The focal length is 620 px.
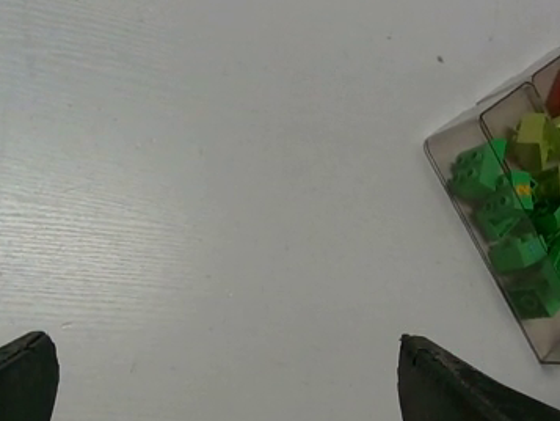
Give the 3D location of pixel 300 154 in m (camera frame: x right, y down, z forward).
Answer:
(0.015, -0.040, 0.467)

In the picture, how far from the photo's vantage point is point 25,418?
12.3 centimetres

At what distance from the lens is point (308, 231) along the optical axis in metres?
0.46

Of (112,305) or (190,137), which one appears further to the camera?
(190,137)

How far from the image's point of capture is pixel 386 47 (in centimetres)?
53.3

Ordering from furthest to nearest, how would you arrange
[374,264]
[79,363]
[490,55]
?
[490,55]
[374,264]
[79,363]

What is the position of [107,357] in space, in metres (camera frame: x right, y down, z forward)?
(-0.105, 0.089, 0.364)

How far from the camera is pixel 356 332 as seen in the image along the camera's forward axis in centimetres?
45.7

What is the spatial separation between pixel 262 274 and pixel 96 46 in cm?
18.6

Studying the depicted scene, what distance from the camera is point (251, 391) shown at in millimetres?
405

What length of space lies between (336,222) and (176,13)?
7.38 inches

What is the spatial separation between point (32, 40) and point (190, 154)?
12.1 cm

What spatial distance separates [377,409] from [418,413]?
342 mm

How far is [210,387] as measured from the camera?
39.2 centimetres

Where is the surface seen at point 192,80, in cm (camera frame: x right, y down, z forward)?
(-6.1, -8.9, 43.6)

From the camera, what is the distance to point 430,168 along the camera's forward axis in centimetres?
52.9

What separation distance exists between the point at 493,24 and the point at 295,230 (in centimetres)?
30.8

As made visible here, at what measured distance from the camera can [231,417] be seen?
1.291 ft

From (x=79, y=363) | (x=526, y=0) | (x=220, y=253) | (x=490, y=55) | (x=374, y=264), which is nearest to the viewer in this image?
(x=79, y=363)

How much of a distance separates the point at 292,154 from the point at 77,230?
169 mm

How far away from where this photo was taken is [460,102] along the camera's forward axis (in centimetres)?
56.3

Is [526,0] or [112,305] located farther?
[526,0]

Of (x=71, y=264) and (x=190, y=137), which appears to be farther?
(x=190, y=137)
